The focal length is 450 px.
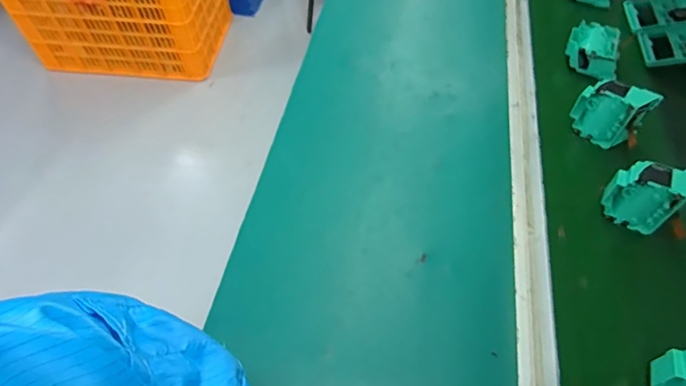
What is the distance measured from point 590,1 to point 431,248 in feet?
1.851

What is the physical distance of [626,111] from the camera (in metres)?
0.530

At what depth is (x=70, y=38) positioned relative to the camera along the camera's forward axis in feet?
5.434

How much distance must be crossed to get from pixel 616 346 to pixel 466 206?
0.200 meters

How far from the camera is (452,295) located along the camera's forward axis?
0.452m

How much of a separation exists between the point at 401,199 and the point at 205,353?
0.925ft

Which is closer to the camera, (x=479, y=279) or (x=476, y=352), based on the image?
(x=476, y=352)

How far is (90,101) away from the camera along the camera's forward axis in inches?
67.62

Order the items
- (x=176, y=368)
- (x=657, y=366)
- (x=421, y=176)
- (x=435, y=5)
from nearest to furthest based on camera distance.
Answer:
1. (x=176, y=368)
2. (x=657, y=366)
3. (x=421, y=176)
4. (x=435, y=5)

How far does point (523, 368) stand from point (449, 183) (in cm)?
21.7

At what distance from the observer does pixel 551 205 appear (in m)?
0.525

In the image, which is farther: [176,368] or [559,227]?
[559,227]

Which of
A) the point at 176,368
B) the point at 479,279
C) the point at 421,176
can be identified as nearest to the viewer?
the point at 176,368

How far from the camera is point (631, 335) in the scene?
42.0cm

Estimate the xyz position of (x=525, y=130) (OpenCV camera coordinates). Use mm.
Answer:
(238, -82, 586)

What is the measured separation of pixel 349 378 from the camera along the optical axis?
0.408m

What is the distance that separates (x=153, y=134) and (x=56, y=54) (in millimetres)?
476

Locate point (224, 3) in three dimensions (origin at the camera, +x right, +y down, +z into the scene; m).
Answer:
(-0.472, -0.753, 1.846)

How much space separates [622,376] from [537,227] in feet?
0.539

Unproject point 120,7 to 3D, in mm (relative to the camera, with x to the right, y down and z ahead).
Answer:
(-732, -610, 1537)

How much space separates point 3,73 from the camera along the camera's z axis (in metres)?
1.812

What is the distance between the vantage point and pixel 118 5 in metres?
1.523

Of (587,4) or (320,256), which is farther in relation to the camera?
(587,4)
